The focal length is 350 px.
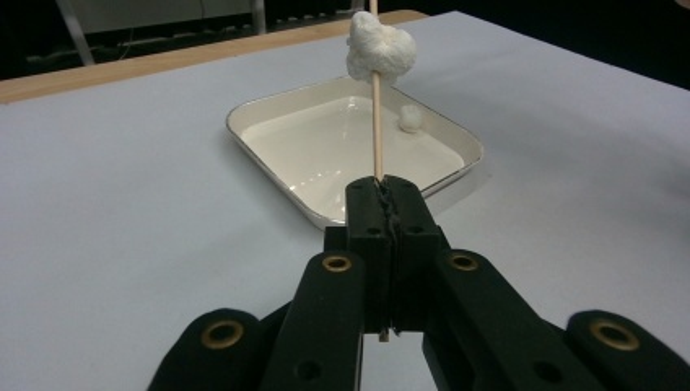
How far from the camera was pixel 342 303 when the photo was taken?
2.41 inches

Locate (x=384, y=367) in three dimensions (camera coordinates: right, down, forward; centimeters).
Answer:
(1.8, 7.6, 15.6)

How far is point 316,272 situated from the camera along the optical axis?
0.070 m

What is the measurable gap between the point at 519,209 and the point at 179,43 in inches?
80.59

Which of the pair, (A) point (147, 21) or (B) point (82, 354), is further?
(A) point (147, 21)

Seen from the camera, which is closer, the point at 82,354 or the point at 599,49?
the point at 82,354

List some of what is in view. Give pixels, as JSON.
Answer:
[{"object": "thin wooden skewer", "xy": [376, 129]}]

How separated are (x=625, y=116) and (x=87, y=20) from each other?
1706 millimetres

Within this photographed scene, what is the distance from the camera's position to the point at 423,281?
3.10 inches

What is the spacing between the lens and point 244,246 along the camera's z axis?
0.649 ft

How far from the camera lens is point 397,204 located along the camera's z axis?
0.295 feet

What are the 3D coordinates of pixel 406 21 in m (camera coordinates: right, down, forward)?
(0.094, -0.268, 0.541)

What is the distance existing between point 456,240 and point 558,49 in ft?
1.379

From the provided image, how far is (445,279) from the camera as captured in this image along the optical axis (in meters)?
0.068

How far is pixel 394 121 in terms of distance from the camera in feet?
1.004

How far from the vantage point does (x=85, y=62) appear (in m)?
1.375

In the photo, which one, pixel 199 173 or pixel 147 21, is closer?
pixel 199 173

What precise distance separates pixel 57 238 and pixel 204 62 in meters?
0.275
